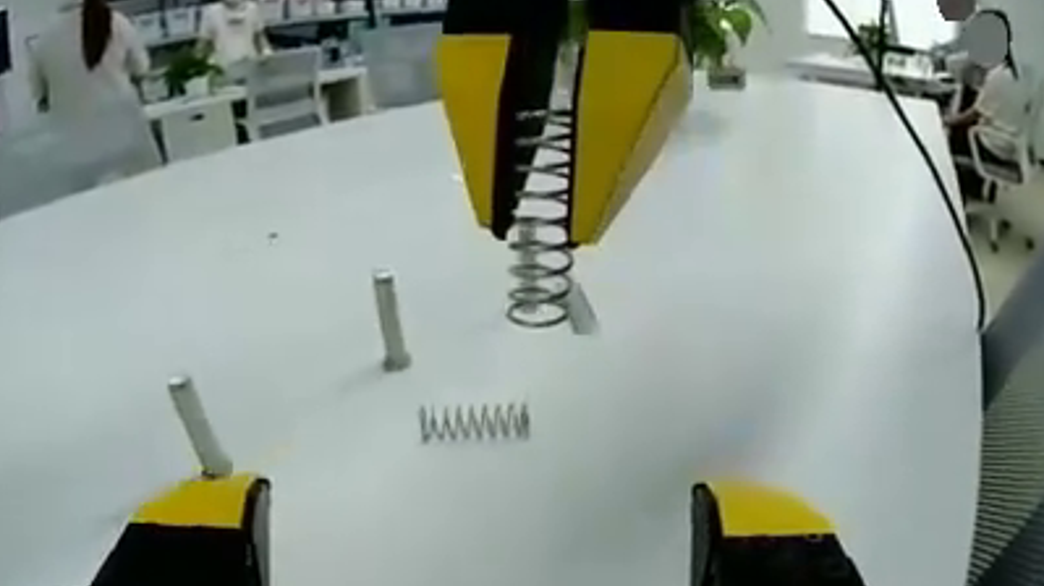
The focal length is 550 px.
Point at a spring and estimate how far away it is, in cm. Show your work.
Pixel: (438, 419)
Endpoints: (419, 425), (529, 421)
Size in pixels = √((529 - 419)² + (425 - 421)²) = 110 px
True size ≈ 5.4 cm
Depth = focal length · true size / size in pixels = 550 · 5.4 / 110 = 27.0 cm
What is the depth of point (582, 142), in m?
0.114
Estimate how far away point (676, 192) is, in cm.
57.9
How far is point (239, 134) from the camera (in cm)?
280.1
